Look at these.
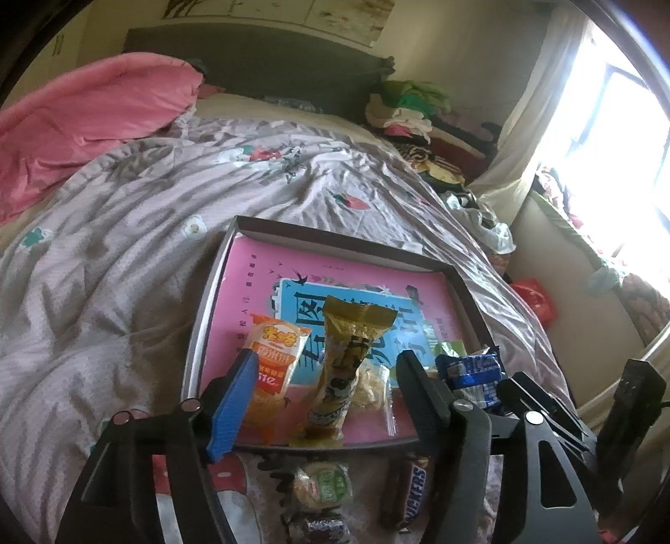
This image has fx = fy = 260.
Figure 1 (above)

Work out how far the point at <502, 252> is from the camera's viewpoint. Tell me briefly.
The camera depth at the point at <502, 252> is 116.6 centimetres.
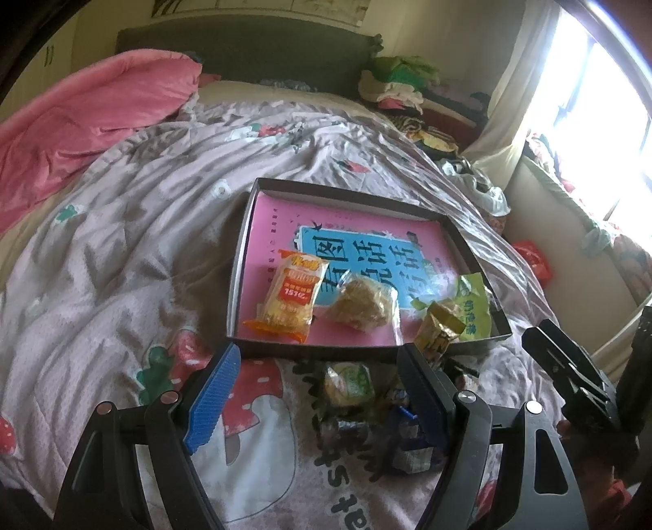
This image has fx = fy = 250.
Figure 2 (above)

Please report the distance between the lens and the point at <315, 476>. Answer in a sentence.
The camera sees the point at <315, 476> at a depth of 13.7 centimetres.
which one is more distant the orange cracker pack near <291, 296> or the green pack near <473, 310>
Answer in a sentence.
When the orange cracker pack near <291, 296> and the green pack near <473, 310> are compared by camera distance, the farther is the green pack.
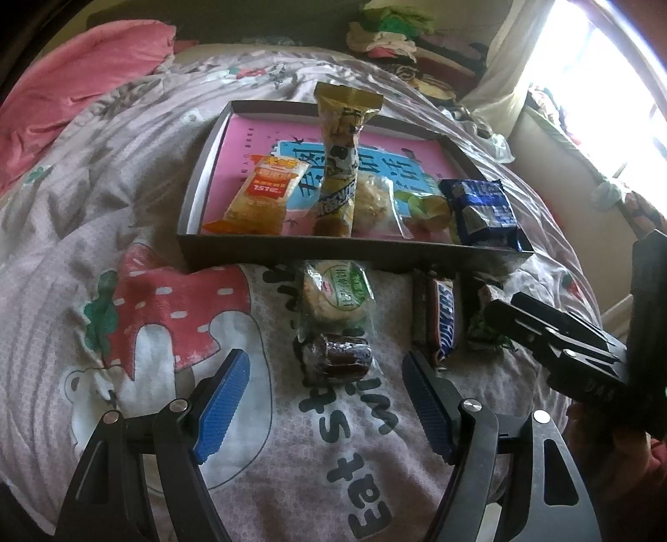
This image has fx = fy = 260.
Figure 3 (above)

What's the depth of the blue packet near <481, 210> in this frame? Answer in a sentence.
Measured from the camera, the blue packet near <481, 210> is 17.4 centimetres away.
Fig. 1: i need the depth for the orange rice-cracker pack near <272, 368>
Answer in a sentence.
Relative to the camera, the orange rice-cracker pack near <272, 368> sits at a depth of 16.7 centimetres.
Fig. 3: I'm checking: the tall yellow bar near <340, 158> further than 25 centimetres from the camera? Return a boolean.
False
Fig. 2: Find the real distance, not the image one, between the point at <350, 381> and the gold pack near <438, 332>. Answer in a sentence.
Measured point to point, the point at <350, 381> and the gold pack near <438, 332> are 7.5 centimetres apart.
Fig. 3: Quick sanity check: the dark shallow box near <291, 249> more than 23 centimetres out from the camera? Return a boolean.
False
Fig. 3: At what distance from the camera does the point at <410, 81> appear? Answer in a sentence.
The camera is separated from the point at <410, 81> by 112.0 centimetres.
